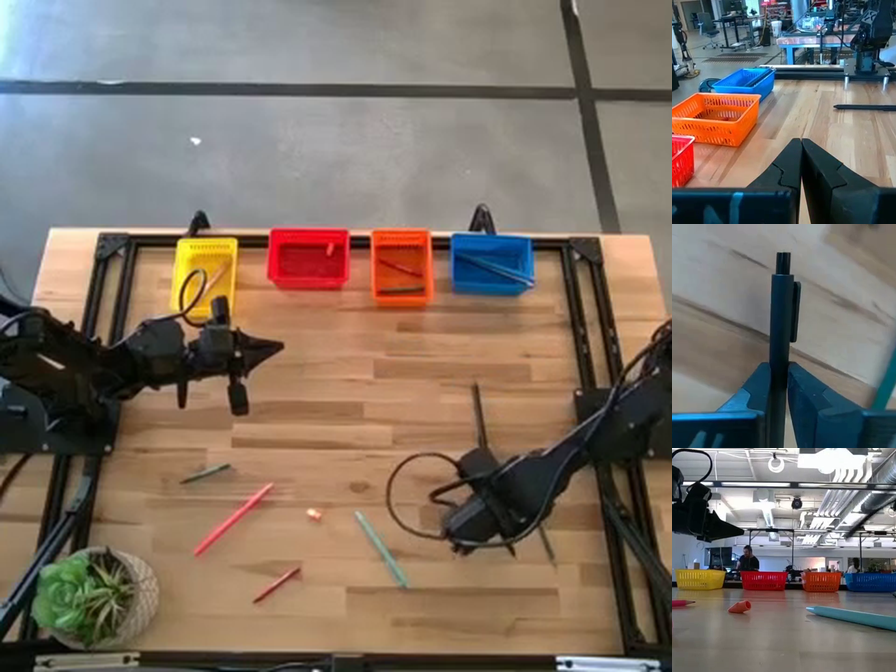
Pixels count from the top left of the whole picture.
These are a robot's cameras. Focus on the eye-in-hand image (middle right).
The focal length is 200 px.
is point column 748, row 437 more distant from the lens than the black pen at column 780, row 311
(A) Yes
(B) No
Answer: B
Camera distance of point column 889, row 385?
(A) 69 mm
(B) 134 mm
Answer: B
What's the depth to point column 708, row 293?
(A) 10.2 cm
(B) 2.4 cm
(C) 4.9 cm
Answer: A
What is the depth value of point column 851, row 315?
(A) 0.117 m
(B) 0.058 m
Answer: A
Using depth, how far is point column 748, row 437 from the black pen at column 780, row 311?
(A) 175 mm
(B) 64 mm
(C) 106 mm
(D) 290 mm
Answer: B
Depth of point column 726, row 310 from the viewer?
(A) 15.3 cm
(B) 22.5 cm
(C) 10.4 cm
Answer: C
